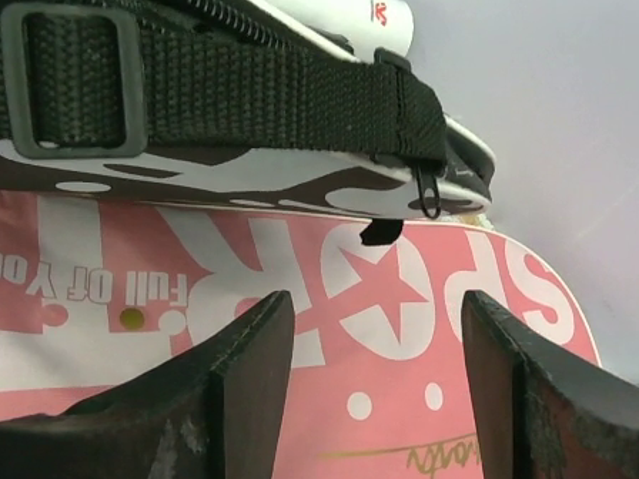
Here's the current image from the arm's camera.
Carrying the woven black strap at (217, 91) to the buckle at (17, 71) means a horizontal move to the left in the frame.
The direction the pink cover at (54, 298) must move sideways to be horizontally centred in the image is right.
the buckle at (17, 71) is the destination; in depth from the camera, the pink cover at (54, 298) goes closer
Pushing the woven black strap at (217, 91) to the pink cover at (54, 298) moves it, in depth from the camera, farther
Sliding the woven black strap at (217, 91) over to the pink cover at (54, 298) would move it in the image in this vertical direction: down.
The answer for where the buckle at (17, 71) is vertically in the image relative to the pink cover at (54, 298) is up.
